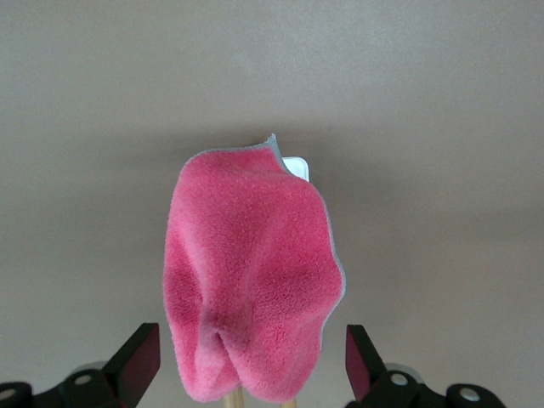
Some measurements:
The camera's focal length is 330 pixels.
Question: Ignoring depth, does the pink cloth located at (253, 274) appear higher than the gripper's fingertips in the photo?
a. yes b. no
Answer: a.

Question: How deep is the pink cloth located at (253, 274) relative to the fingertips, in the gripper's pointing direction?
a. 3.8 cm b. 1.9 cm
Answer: b.

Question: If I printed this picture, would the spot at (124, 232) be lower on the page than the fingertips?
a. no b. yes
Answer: a.

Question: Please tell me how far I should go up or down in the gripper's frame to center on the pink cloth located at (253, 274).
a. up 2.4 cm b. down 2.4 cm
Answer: a.

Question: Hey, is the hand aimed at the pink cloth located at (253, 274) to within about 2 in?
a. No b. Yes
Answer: b.

